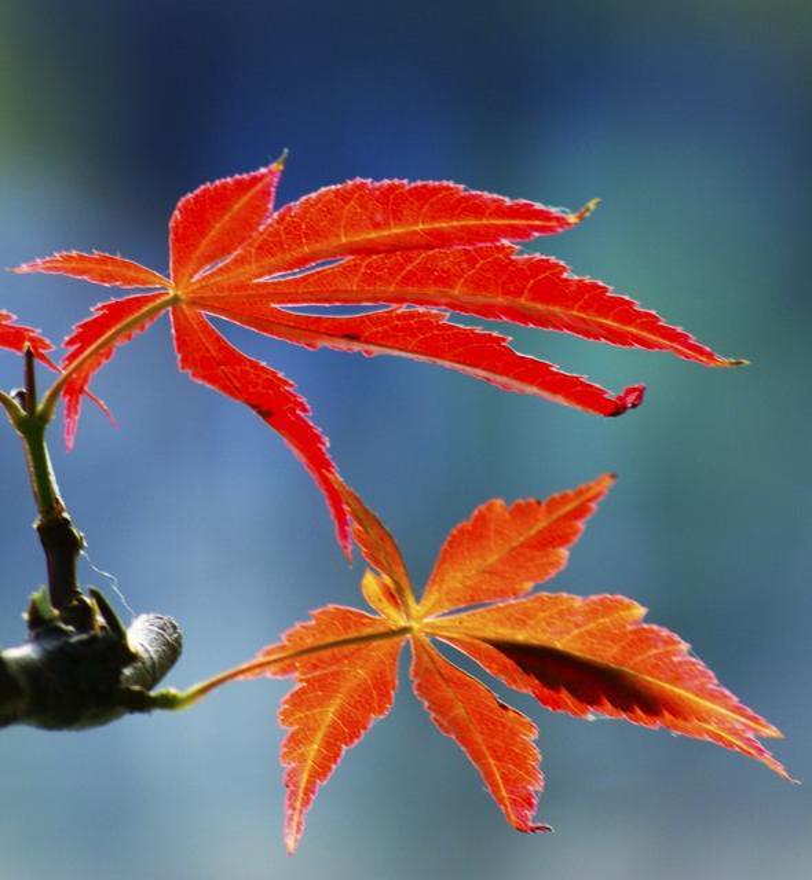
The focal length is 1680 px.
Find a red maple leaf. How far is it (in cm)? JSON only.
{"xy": [358, 270], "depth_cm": 16.5}
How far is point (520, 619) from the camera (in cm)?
16.1
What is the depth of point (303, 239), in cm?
16.3
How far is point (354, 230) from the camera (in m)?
0.16
